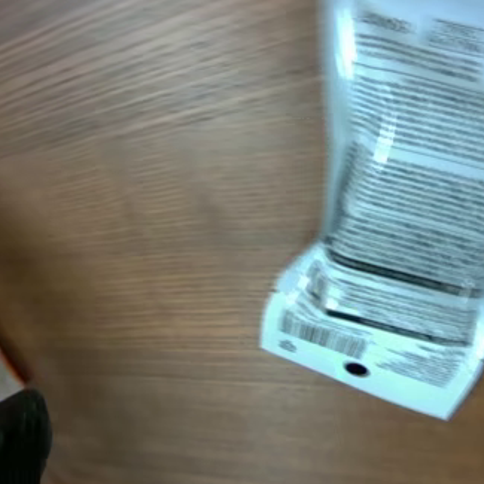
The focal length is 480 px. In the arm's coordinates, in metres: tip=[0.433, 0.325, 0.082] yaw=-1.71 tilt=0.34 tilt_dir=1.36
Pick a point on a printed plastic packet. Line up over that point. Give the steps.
Printed plastic packet: at (472, 75)
Spot straight below the gripper: (352, 268)
Offset right in the image ≈ 0.027 m
Offset up in the image ≈ 0.059 m
Image right, in the arm's axes = (cos(yaw), sin(yaw)) = (cos(-1.71), sin(-1.71)) = (-0.139, -0.990)
Image up, in the arm's axes = (-sin(yaw), cos(yaw)) = (0.990, -0.139)
Move = offset right * image right + offset up * image up = 0.027 * (-0.139, -0.990) + 0.059 * (0.990, -0.139) = (0.055, -0.035) m
Target = tip + move = (0.433, 0.325) + (0.055, -0.035) = (0.488, 0.290) m
Length of the move = sqrt(0.055^2 + (-0.035)^2) = 0.065 m
Lined up before moving (within 0.02 m)? 0.065 >= 0.02, so no
